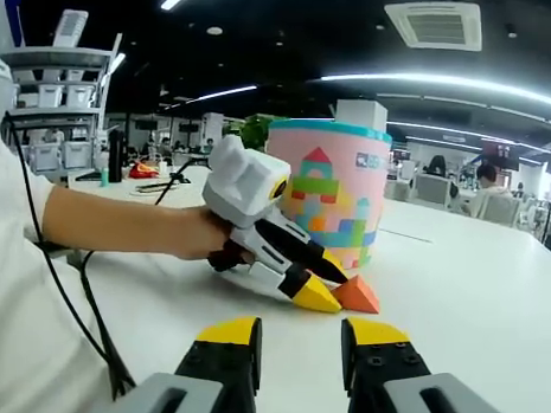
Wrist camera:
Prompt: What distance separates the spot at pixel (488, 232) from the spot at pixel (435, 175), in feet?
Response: 6.6 ft

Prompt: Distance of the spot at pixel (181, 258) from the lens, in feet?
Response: 0.9 ft

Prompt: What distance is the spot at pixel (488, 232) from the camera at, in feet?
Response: 2.0 ft

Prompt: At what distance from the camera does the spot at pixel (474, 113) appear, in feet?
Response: 12.9 ft

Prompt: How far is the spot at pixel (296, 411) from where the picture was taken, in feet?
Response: 0.4 ft

